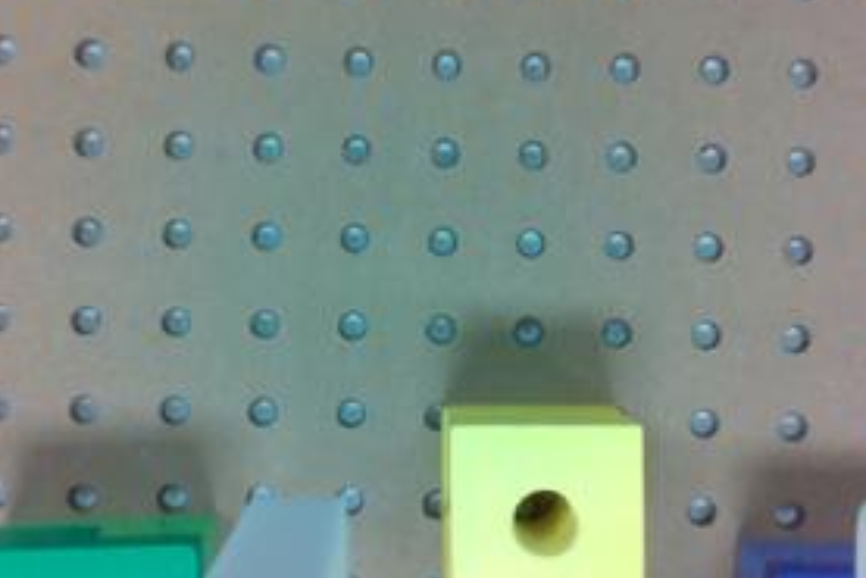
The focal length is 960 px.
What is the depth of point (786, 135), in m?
0.271
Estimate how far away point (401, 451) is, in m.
0.271
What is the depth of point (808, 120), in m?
0.271
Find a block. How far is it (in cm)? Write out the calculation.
Location: (542, 479)
Endpoints: (445, 513), (642, 513)
Span in pixels = 642 − 445 = 197 px
Actual span ≈ 4.9 cm
Distance from the camera = focal length × actual span ÷ span in pixels = 960 × 4.9 ÷ 197 = 23.9 cm
